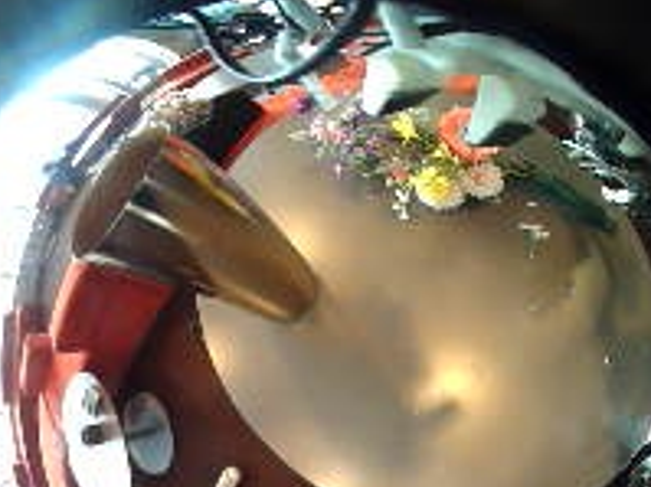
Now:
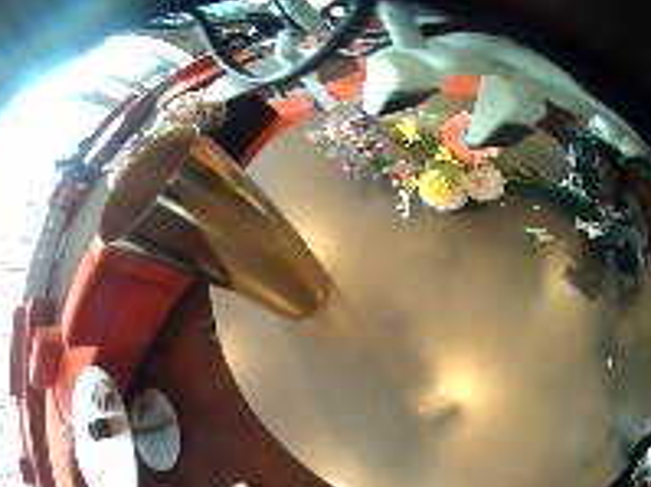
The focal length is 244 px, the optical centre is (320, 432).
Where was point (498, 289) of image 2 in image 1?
[494, 287]
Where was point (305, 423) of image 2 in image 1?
[298, 428]
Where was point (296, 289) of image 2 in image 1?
[284, 292]
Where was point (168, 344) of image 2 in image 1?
[159, 347]
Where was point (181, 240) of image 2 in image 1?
[157, 247]
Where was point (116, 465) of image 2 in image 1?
[109, 471]
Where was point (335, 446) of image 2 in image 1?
[329, 451]
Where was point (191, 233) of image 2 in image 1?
[167, 240]
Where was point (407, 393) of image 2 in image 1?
[401, 394]
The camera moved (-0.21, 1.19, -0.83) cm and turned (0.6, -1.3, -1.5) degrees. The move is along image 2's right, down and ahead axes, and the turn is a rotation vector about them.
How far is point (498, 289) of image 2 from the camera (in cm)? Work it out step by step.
In image 1: (494, 287)
Lens distortion: too large to triangulate
Depth by eye ≈ 25.6 cm
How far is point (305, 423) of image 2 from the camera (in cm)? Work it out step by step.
In image 1: (298, 428)
Lens distortion: small
Without the rotation = (298, 428) rotated by (-0.6, 1.3, 1.5) degrees = (304, 430)
Parallax in y = 430 − 423 = 7 px, too small to triangulate
Depth by eye ≈ 37.6 cm
